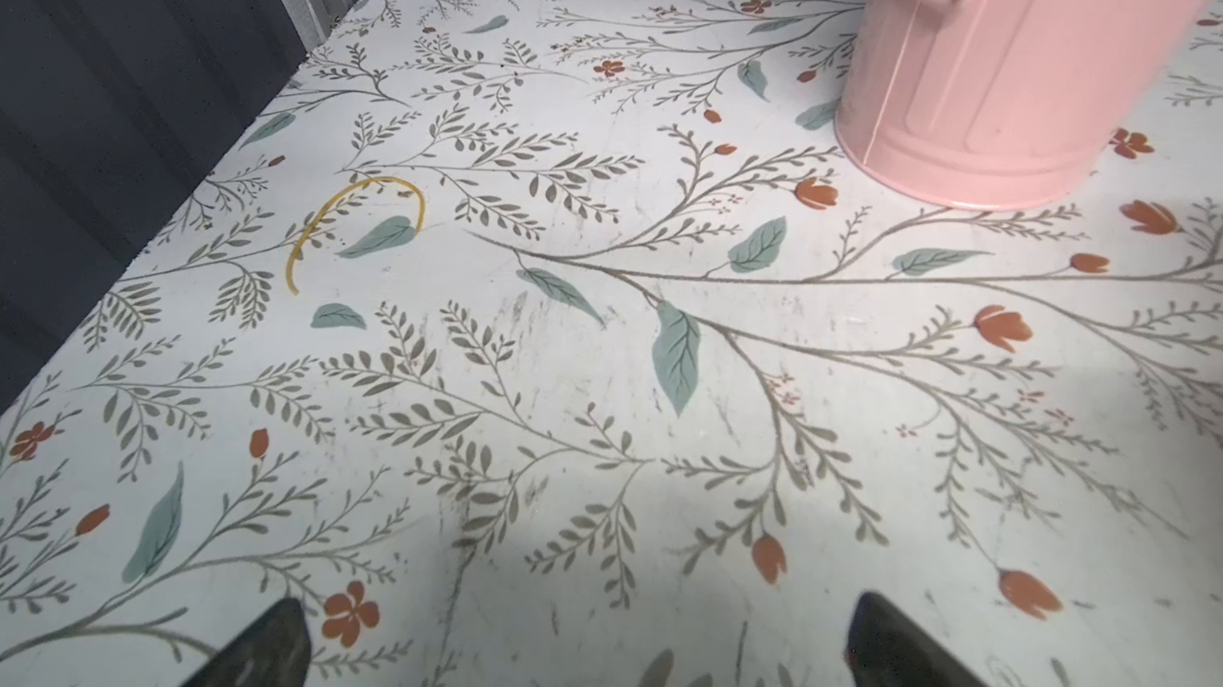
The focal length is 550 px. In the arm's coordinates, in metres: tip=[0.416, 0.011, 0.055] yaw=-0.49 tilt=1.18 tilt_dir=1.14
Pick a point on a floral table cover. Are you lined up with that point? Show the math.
Floral table cover: pixel (540, 374)
Going straight down, the gripper lands at: (593, 678)
Gap right in the picture: about -0.015 m
Gap up in the picture: about 0.079 m
Picture right, in the arm's axes = (cos(yaw), sin(yaw)) = (cos(-0.49), sin(-0.49)) = (0.882, -0.471)
Picture up, in the arm's axes = (-sin(yaw), cos(yaw)) = (0.471, 0.882)
Move = gap right * picture right + gap up * picture up = -0.015 * (0.882, -0.471) + 0.079 * (0.471, 0.882) = (0.024, 0.077) m
Goal = tip + move = (0.416, 0.011) + (0.024, 0.077) = (0.440, 0.088) m
Distance to move = sqrt(0.024^2 + 0.077^2) = 0.081 m
Lined up (within 0.02 m)? 0.081 >= 0.02, so no
